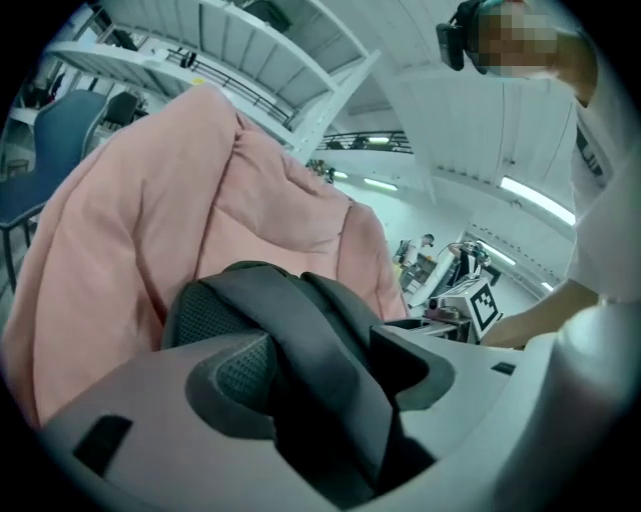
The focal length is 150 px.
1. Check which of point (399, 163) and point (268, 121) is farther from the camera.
point (399, 163)
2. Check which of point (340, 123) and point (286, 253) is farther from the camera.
point (340, 123)
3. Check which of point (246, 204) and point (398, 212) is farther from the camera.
point (398, 212)
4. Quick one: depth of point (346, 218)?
~48.5 centimetres
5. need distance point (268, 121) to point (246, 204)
~62.5 centimetres
